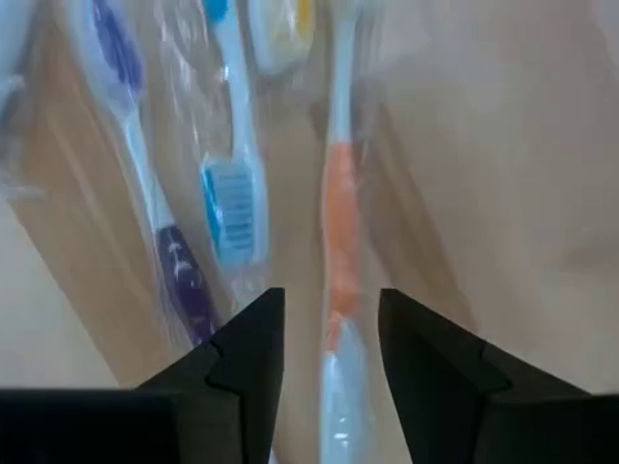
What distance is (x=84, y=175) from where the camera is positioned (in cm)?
11.6

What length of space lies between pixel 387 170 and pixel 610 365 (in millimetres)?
98

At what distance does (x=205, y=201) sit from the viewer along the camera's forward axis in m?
0.116

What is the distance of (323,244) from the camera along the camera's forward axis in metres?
0.124

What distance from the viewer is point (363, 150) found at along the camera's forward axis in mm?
122

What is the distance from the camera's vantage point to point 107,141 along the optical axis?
0.115 metres

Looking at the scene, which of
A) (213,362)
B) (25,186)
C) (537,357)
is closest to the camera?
(213,362)

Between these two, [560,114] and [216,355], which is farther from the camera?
[560,114]

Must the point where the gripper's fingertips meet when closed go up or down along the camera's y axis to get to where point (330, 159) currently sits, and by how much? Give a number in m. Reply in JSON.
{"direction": "up", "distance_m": 0.040}

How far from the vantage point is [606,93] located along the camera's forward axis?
125 mm

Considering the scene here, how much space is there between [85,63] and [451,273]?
0.121 m

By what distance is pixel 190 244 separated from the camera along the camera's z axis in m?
0.120

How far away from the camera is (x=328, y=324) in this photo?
0.420 feet

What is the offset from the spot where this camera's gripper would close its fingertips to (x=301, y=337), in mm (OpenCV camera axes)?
(-9, 13, 18)

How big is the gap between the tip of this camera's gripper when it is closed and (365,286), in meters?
0.021

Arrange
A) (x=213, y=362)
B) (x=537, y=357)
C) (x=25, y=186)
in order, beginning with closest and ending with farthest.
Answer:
1. (x=213, y=362)
2. (x=25, y=186)
3. (x=537, y=357)

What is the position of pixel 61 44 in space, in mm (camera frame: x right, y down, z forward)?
(-67, -50, 109)

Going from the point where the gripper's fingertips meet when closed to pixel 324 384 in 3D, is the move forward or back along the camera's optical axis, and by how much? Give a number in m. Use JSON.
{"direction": "forward", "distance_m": 0.021}

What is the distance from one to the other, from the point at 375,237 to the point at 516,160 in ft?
0.155

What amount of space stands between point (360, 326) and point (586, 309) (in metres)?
0.072

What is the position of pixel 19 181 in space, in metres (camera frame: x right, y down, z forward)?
(-0.081, -0.014, 0.114)

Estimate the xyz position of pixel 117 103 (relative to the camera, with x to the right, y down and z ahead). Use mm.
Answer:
(-53, -35, 113)

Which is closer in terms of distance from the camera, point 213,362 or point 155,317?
point 213,362

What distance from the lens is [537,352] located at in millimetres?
135

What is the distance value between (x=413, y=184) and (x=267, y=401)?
0.246 feet

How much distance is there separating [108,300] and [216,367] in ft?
0.239

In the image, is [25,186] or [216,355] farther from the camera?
[25,186]
